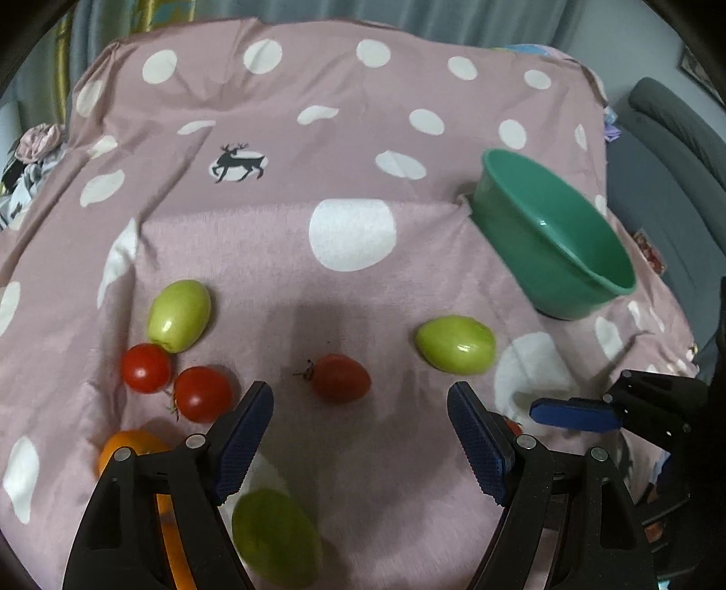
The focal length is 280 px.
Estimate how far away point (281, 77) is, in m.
0.340
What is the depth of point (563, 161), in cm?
42.8
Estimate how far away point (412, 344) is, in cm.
17.3
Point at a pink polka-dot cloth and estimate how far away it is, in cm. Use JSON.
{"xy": [293, 169], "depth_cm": 27.0}
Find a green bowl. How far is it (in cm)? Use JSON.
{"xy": [563, 253], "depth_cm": 15.6}
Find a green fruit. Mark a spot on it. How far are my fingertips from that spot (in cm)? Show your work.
Where the fingertips would meet: pixel (359, 383), depth ~ 13.1 cm
Green fruit: pixel (457, 345), depth ~ 15.2 cm
Ahead = object depth - fingertip depth = 15.2 - 13.1 = 2.1 cm
Right of the fingertips ~ 5.5 cm
Down from the fingertips ~ -1.5 cm
Distance = sqrt(ahead**2 + right**2 + down**2) = sqrt(2.1**2 + 5.5**2 + (-1.5)**2) = 6.1 cm
